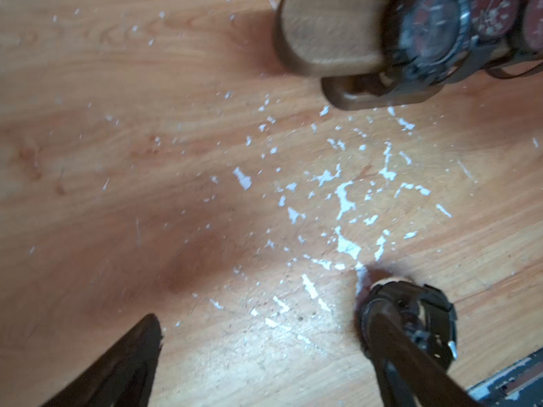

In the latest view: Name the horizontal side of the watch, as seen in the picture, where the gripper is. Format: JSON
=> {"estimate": "left"}
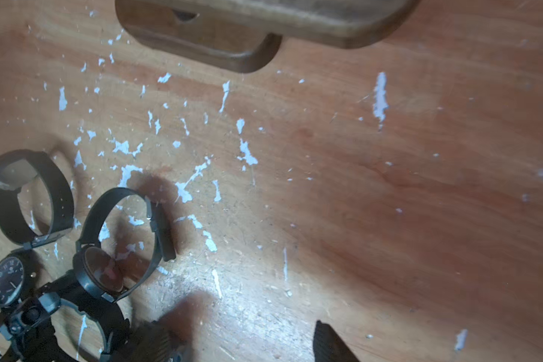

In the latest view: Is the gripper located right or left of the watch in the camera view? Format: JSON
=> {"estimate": "right"}
